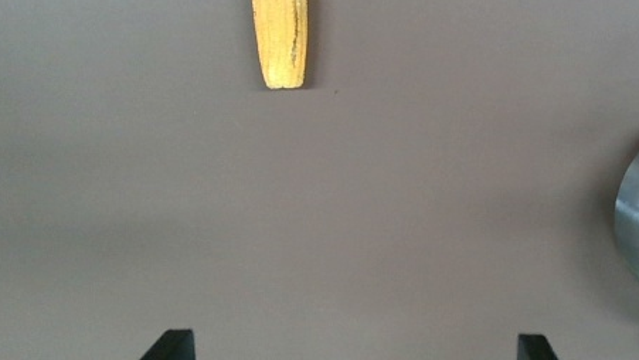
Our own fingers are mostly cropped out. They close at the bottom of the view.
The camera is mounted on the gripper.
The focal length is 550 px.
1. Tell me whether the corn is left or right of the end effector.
Left.
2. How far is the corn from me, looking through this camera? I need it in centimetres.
48.8 cm.
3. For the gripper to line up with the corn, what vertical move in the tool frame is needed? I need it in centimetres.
Up by 15.1 cm.
